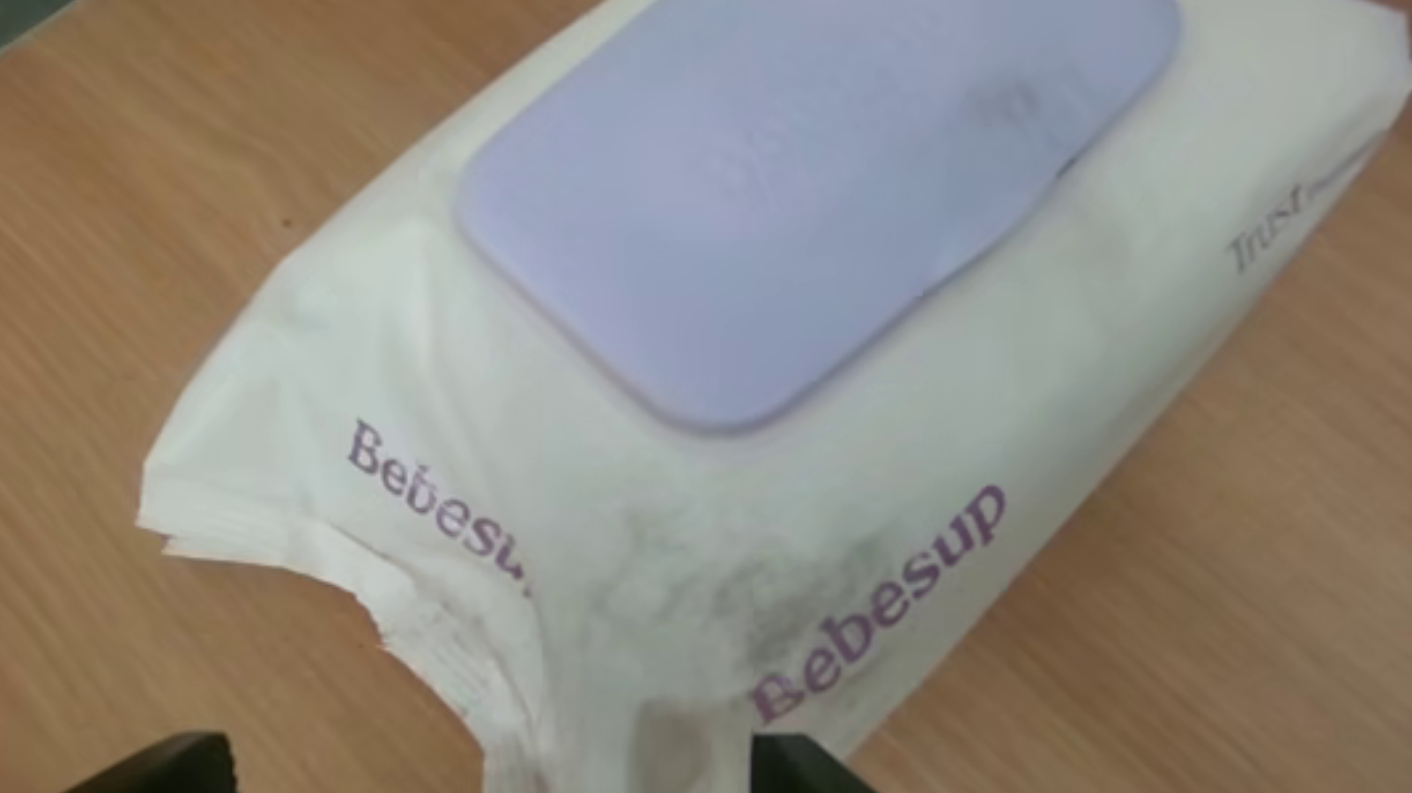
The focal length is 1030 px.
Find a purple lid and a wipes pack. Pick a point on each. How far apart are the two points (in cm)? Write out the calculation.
Purple lid: at (823, 141), depth ≈ 15.2 cm
Wipes pack: at (612, 641), depth ≈ 14.5 cm
Difference in the image plane ≈ 8.0 cm
Depth difference = 15.2 - 14.5 = 0.7 cm
Total distance = √(difference in the image plane² + depth difference²) = √(8.0² + 0.7²) = 8.0 cm
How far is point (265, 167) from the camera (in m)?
0.261
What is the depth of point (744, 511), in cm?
14.5
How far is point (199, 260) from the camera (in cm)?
25.2
